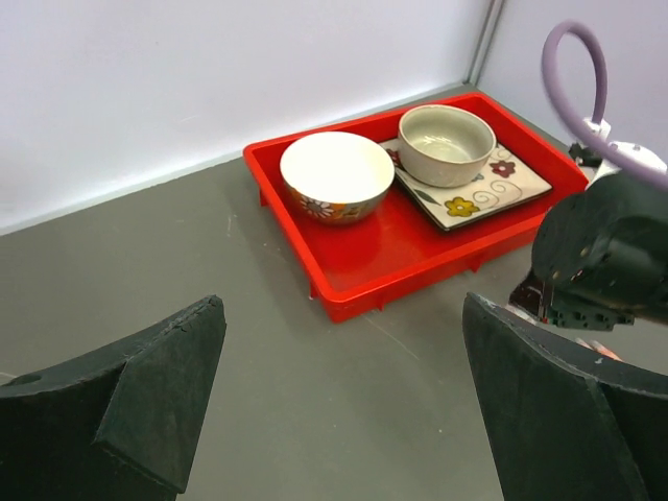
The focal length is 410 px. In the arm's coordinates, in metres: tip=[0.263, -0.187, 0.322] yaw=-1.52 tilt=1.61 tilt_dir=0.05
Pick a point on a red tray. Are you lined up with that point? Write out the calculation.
Red tray: at (367, 263)
Where the gripper would land, going straight down: (325, 495)
Offset right in the image ~ 0.048 m
Offset up in the image ~ 0.271 m
Image right, in the arm's axes = (cos(yaw), sin(yaw)) = (cos(-1.52), sin(-1.52)) = (0.051, -0.999)
Image up, in the arm's axes = (-sin(yaw), cos(yaw)) = (0.999, 0.051)
Move = offset right * image right + offset up * image up = 0.048 * (0.051, -0.999) + 0.271 * (0.999, 0.051) = (0.273, -0.034) m
Target = tip + move = (0.263, -0.187) + (0.273, -0.034) = (0.536, -0.221) m
Length of the move = sqrt(0.273**2 + (-0.034)**2) = 0.275 m
Lined up (within 0.02 m)? 0.275 >= 0.02, so no
